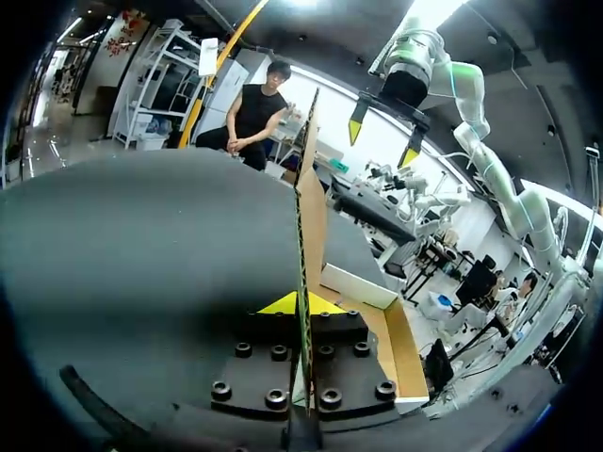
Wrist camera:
> Of point column 427, row 301 and point column 272, row 268, which lies nearer to the camera?
It's point column 272, row 268.
> Could you estimate how far point column 421, row 201 is from the camera?
130 centimeters.
> Identify the one closer to the camera: point column 373, row 129 or point column 321, row 354.
That would be point column 321, row 354.
> If I'm looking through this camera, how far away is point column 251, row 62?
Maybe 348 centimeters.
> What's the straight distance from point column 373, row 129 over to point column 321, row 354?
I'd say 498 centimeters.
